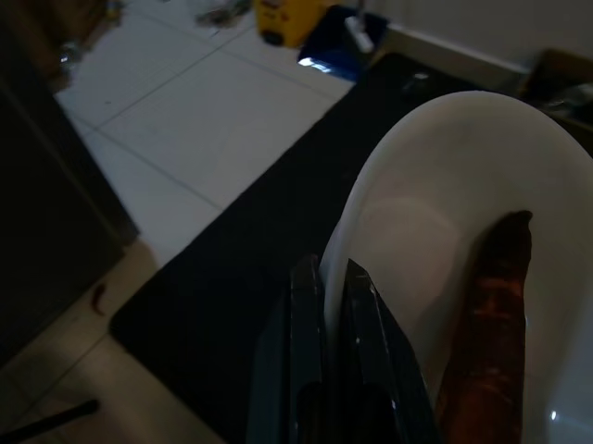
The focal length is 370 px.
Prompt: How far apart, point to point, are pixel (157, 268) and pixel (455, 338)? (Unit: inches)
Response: 31.9 inches

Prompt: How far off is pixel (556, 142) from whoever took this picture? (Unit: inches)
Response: 4.7 inches

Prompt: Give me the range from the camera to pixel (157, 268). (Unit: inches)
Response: 33.2 inches

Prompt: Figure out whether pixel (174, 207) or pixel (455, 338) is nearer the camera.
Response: Pixel (455, 338)

